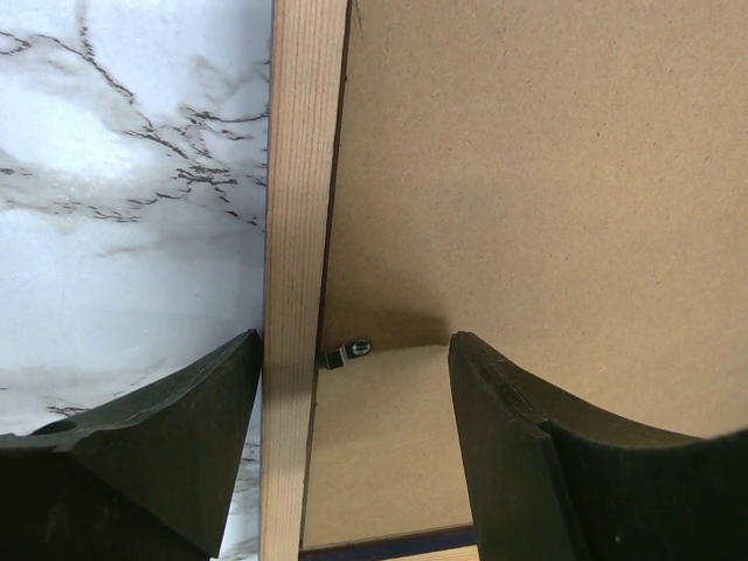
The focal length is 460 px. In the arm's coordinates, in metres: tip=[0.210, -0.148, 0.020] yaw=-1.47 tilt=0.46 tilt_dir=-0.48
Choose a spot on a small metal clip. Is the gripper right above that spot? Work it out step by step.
Small metal clip: at (354, 350)
Spot straight below the gripper: (355, 337)
Error right in the image ≈ 0.000 m
Error up in the image ≈ -0.004 m
Image right, in the arm's axes = (cos(yaw), sin(yaw)) = (cos(-1.47), sin(-1.47)) = (0.101, -0.995)
Image up, in the arm's axes = (-sin(yaw), cos(yaw)) = (0.995, 0.101)
Move = error right × image right + error up × image up = 0.000 × (0.101, -0.995) + (-0.004) × (0.995, 0.101) = (-0.004, 0.000) m
Target = tip + move = (0.210, -0.148) + (-0.004, 0.000) = (0.206, -0.148) m
Distance to move = √((-0.004)² + 0.000²) = 0.004 m
Lined up (within 0.02 m)? 0.004 < 0.02, so yes
